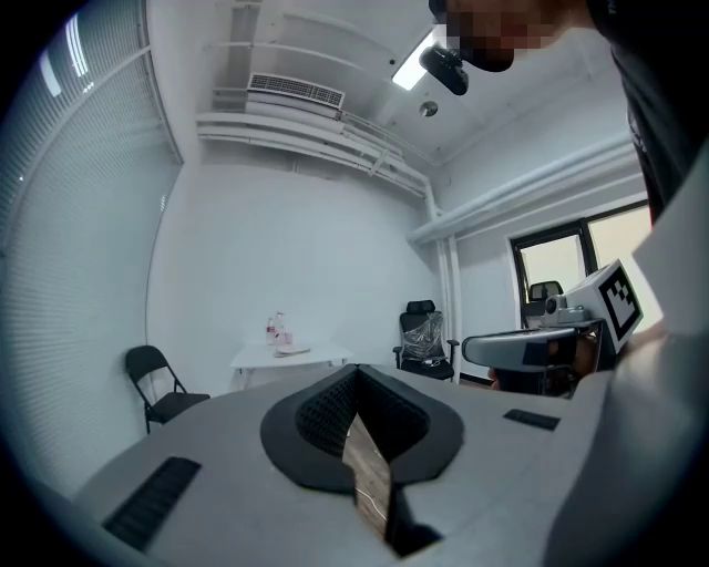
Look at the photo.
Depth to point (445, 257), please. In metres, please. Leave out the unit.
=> 2.12
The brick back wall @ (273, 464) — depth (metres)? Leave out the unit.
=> No brick back wall in this image.
